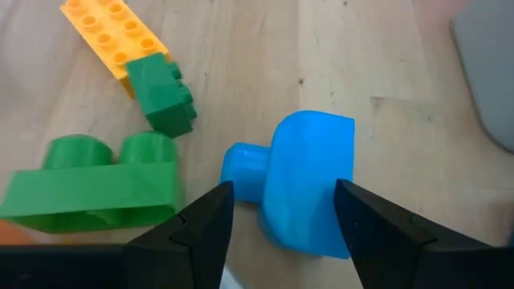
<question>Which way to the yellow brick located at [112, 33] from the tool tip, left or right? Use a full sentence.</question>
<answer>Relative to the gripper, the yellow brick located at [112, 33] is on the left.</answer>
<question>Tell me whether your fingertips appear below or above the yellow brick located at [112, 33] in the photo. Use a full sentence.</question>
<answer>The fingertips appear below the yellow brick located at [112, 33] in the photo.</answer>
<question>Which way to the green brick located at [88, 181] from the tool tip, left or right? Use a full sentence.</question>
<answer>Relative to the gripper, the green brick located at [88, 181] is on the left.</answer>
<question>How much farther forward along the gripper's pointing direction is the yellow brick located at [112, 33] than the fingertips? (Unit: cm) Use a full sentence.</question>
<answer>The forward distance from the fingertips along the tool axis to the yellow brick located at [112, 33] is 4.0 centimeters.</answer>
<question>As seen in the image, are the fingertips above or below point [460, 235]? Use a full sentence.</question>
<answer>In the image, the fingertips are above point [460, 235].</answer>
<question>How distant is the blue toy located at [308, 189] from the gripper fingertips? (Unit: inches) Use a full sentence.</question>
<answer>From the end effector fingertips to the blue toy located at [308, 189] it is 0.5 inches.</answer>
